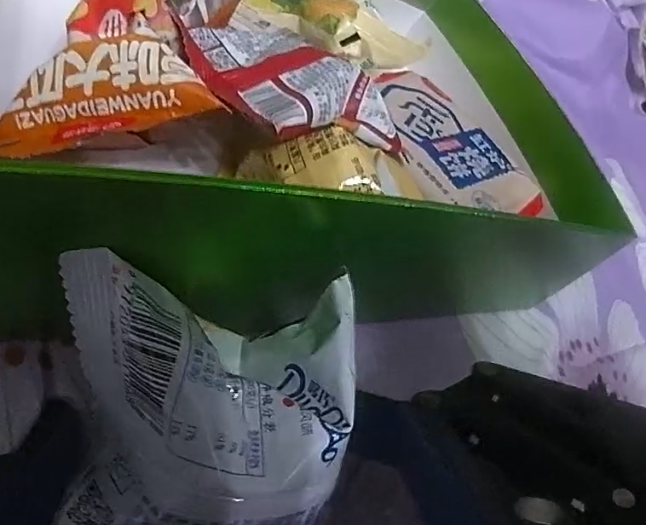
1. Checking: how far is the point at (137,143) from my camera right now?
14.2 cm.
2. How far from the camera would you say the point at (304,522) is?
9.9 cm.
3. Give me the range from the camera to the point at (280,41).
16.7 cm.
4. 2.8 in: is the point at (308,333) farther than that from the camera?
Yes.
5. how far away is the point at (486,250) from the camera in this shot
15.7 cm.
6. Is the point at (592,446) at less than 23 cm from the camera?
Yes.
